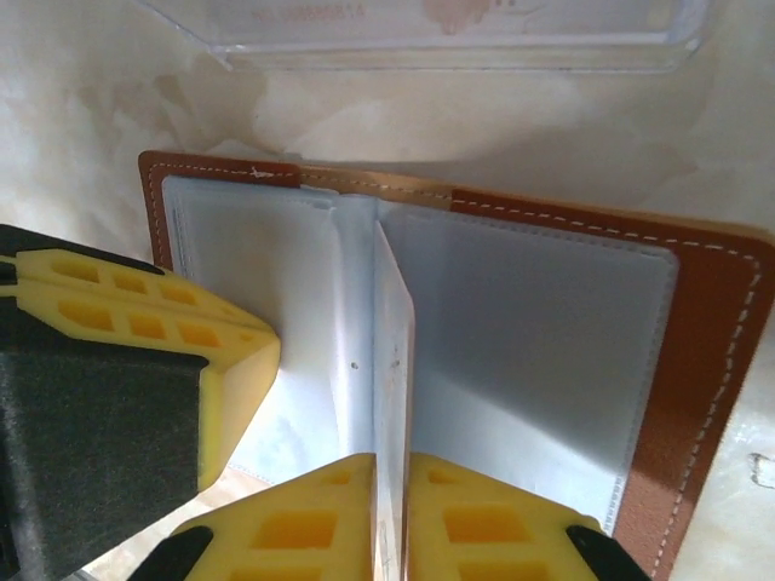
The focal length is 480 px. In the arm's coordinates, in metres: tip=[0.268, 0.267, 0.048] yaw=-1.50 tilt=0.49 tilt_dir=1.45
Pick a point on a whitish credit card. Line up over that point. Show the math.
Whitish credit card: at (391, 339)
Going straight down, the gripper lands at: (448, 395)
Offset right in the picture ~ -0.009 m
Offset up in the picture ~ 0.020 m
Picture right, in the arm's axes = (cos(yaw), sin(yaw)) = (cos(-1.50), sin(-1.50)) = (0.071, -0.997)
Picture up, in the arm's axes = (-sin(yaw), cos(yaw)) = (0.997, 0.071)
Move = offset right * picture right + offset up * picture up = -0.009 * (0.071, -0.997) + 0.020 * (0.997, 0.071) = (0.019, 0.010) m
Target = tip + move = (0.268, 0.267) + (0.019, 0.010) = (0.287, 0.277) m
Length of the move = sqrt(0.019**2 + 0.010**2) = 0.021 m
Lined up already (within 0.02 m)? 0.021 >= 0.02, so no
